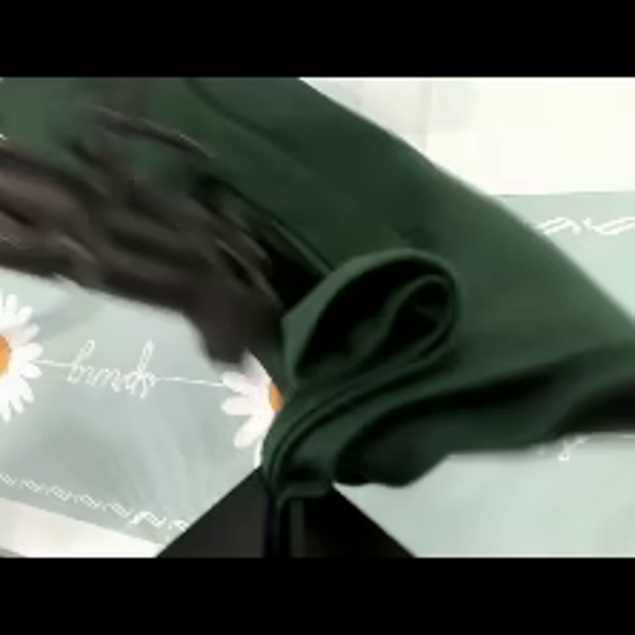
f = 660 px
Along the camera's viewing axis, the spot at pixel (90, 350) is 55.6 centimetres out.
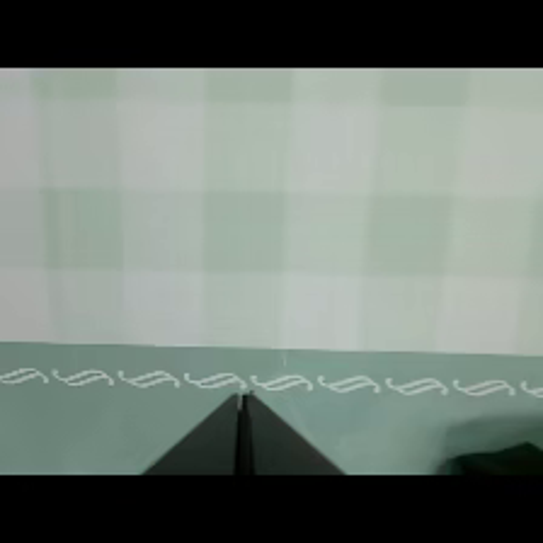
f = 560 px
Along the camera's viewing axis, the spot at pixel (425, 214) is 28.2 centimetres out.
